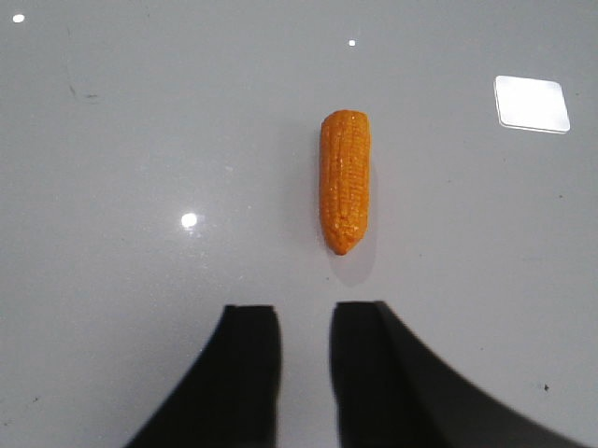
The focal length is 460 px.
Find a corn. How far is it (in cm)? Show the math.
Position in the image: (345, 182)
Opposite edges: (319, 182), (369, 183)
Apparent size = sqrt((369 - 319)**2 + (183 - 182)**2) = 50 px
Real size ~ 4.1 cm
Distance = focal length * real size / apparent size = 460 * 4.1 / 50 = 37.7 cm
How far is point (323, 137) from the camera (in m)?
0.40
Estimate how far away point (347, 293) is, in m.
0.35
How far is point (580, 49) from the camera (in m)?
0.53
